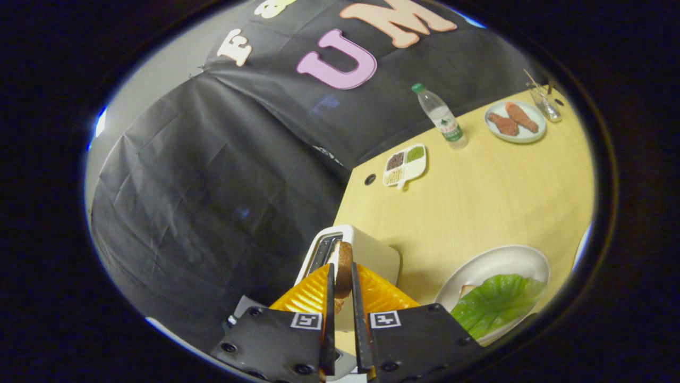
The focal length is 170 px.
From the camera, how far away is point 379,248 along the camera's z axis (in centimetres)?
29.4

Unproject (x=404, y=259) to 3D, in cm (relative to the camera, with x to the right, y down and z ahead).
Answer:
(12.8, 14.8, 33.4)

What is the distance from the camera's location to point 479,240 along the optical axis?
231 millimetres

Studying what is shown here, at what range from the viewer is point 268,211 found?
78.4 cm

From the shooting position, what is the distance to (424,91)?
31.0 centimetres

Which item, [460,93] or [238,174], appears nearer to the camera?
[460,93]

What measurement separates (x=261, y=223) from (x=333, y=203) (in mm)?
399

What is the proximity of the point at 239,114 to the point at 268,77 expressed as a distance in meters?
0.288

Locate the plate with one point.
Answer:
[494, 260]

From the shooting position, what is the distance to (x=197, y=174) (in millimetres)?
618

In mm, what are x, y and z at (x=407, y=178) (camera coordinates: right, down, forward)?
(181, -64, 476)

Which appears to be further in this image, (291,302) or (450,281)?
(450,281)

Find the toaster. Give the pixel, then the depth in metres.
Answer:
(367, 252), 0.262 metres

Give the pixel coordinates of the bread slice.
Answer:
[344, 268]

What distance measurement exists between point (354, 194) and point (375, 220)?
8.51 inches

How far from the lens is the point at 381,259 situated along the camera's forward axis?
0.932 ft

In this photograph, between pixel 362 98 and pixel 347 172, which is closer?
pixel 362 98

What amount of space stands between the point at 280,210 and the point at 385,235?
573mm

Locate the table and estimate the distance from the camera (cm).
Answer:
[478,202], 27.7 cm

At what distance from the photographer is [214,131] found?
670 millimetres

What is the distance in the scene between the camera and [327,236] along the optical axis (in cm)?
30.5
